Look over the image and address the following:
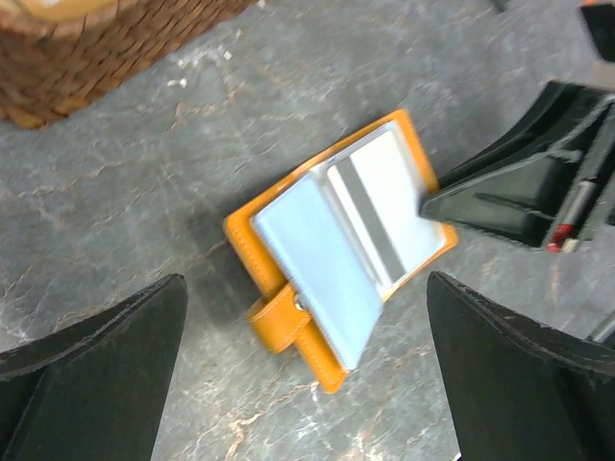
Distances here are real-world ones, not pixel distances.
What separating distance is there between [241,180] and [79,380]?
154mm

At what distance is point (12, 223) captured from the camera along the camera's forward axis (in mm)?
166

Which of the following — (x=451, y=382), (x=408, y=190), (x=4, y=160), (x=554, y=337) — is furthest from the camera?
(x=408, y=190)

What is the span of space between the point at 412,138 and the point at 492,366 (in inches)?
7.98

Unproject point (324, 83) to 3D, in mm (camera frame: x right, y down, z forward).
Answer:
(10, -92, 258)

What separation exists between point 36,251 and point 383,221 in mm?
182

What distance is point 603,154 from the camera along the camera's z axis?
23.3cm

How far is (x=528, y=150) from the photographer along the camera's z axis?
0.246 meters

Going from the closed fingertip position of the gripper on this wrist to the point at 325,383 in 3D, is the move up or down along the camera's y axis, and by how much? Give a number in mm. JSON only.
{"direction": "down", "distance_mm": 56}

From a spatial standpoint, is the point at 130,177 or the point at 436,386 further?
the point at 436,386

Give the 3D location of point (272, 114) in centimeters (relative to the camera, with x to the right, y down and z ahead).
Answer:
(-2.0, -6.6, 23.6)

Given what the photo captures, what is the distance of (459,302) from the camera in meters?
0.116

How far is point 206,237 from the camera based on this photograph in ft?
0.688

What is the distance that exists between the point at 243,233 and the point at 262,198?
2.3cm

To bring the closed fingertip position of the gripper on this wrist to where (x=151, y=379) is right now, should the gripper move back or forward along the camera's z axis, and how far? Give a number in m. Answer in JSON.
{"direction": "back", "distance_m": 0.034}

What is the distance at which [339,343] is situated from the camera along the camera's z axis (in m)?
0.204

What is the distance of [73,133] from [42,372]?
0.141 m

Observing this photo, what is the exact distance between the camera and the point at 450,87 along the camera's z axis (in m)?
0.327

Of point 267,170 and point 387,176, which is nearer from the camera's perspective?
point 267,170

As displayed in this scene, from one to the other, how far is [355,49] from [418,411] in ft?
0.815

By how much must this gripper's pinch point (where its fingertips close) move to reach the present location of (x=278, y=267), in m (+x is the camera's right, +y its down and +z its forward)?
(-0.013, -0.002, 0.045)

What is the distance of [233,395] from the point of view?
21.1 centimetres

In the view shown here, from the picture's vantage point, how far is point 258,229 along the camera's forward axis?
188 mm

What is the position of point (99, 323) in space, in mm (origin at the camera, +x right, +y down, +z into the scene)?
(-49, 22, 98)

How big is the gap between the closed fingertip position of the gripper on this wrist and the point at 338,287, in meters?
0.073

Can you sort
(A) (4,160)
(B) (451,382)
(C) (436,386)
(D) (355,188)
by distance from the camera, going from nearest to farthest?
1. (B) (451,382)
2. (A) (4,160)
3. (D) (355,188)
4. (C) (436,386)

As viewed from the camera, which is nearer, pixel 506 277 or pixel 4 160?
pixel 4 160
